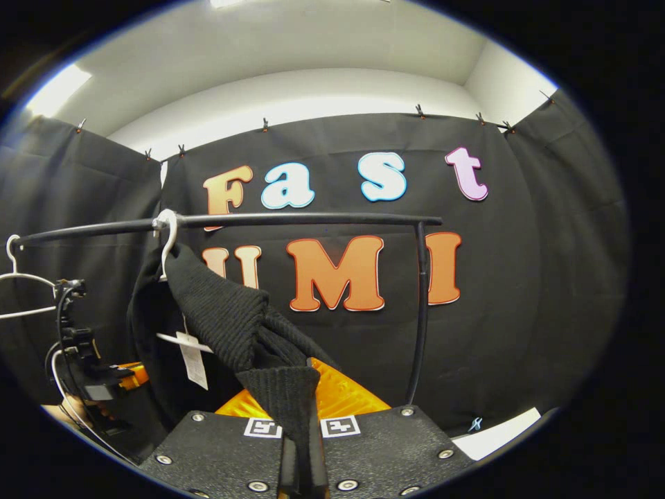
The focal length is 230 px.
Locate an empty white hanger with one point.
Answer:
(12, 283)

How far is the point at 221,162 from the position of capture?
100.6 cm

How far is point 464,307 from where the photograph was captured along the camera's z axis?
79.4 cm

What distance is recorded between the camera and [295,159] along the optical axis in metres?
0.93

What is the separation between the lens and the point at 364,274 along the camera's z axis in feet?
2.72

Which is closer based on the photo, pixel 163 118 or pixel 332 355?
pixel 332 355

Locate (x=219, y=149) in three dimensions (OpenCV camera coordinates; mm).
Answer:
(-615, -662, 1024)

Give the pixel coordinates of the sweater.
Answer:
(224, 312)

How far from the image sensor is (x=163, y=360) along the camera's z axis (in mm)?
227

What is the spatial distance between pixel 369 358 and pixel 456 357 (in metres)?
0.42

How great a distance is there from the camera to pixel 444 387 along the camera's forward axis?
2.496ft

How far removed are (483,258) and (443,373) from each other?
596 mm

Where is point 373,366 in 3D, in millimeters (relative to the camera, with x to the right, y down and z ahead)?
(189, 546, 799)

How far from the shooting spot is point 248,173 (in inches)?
37.83

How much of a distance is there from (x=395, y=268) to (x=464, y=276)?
0.32 meters

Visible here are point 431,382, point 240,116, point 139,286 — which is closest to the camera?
point 139,286

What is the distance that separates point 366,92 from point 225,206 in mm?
1217

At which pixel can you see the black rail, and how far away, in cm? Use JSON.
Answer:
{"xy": [300, 219], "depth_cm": 31.3}

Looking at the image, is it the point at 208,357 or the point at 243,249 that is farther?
the point at 243,249

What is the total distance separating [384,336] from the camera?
805mm
